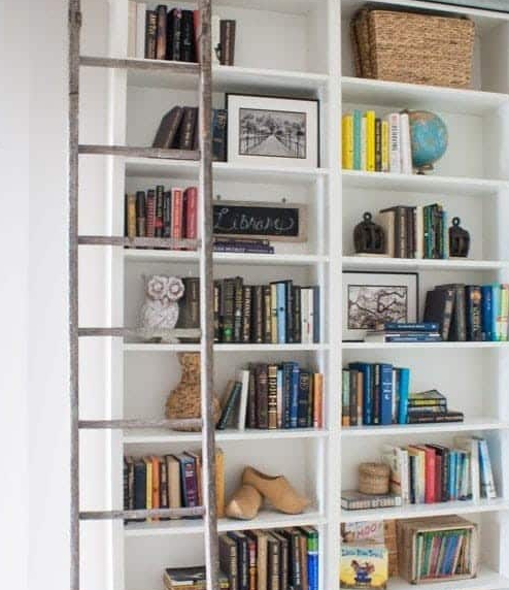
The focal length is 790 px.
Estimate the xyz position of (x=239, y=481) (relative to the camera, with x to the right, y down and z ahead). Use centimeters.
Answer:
(-6, 70, 295)

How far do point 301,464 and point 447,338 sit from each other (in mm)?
748

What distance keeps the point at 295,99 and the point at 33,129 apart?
944 millimetres

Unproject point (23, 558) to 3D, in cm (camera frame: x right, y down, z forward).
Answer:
(-79, 90, 269)

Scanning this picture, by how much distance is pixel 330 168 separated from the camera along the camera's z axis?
9.31 ft

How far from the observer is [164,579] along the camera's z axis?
2.82m

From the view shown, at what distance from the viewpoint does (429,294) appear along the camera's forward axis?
3175 mm

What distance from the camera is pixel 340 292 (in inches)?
111

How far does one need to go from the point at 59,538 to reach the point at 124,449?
1.23 feet

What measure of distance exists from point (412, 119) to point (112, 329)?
1435 millimetres

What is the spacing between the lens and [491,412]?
3224 millimetres

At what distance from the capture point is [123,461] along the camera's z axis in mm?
2597

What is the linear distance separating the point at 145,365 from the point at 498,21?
1917 mm

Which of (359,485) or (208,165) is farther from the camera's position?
(359,485)

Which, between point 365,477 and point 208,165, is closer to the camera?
point 208,165

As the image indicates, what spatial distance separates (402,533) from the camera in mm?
3049

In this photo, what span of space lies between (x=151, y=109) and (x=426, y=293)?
4.26ft

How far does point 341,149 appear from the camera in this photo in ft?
9.44

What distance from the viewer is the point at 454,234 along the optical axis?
311 centimetres

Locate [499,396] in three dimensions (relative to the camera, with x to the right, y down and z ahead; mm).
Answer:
(977, 405, 3164)
